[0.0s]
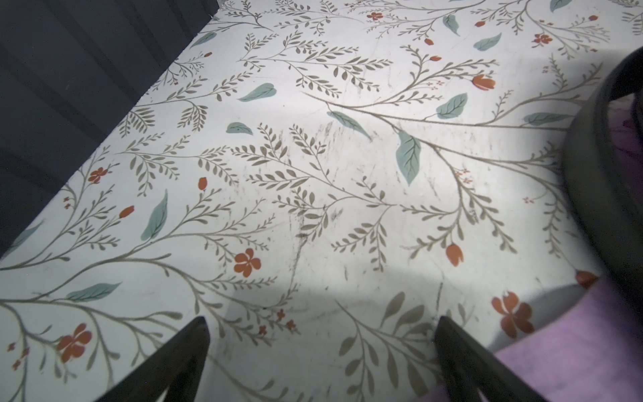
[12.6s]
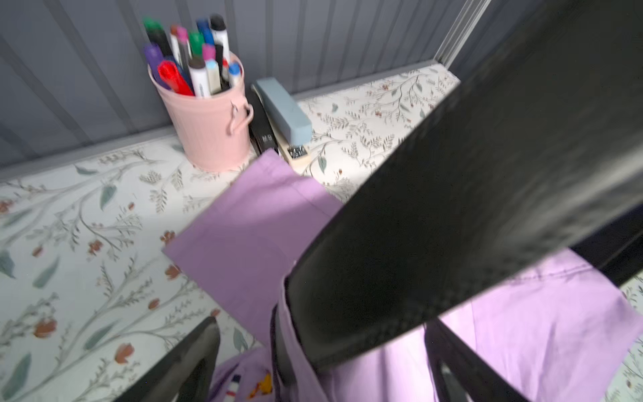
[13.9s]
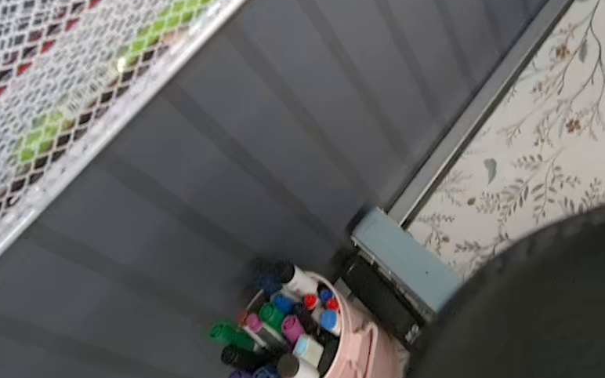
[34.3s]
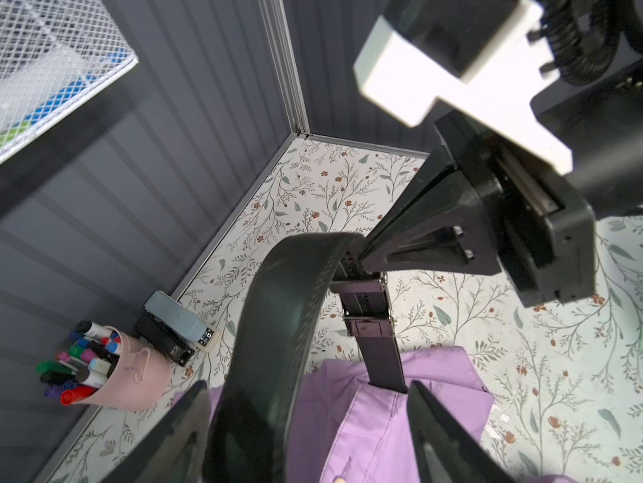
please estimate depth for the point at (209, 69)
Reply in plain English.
Seen from the camera, the point at (209, 69) lies at a depth of 49.5 centimetres.
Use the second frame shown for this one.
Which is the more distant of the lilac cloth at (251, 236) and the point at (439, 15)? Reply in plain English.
Of the lilac cloth at (251, 236) and the point at (439, 15), the one sitting further away is the point at (439, 15).
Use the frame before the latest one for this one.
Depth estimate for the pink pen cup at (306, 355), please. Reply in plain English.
The pink pen cup at (306, 355) has a depth from the camera of 38.5 centimetres.
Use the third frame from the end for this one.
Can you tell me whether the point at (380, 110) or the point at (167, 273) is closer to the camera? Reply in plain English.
Between the point at (380, 110) and the point at (167, 273), the one more in the foreground is the point at (167, 273).
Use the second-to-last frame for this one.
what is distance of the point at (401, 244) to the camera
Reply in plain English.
The point at (401, 244) has a depth from the camera of 46.5 centimetres.
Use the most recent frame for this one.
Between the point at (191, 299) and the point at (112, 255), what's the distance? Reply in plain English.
Straight-line distance, the point at (191, 299) to the point at (112, 255): 15.0 centimetres.
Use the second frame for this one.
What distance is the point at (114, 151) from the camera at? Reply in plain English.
The point at (114, 151) appears at a camera distance of 30.3 centimetres.
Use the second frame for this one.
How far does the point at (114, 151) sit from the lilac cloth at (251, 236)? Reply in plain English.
The distance of the lilac cloth at (251, 236) from the point at (114, 151) is about 21.9 centimetres.
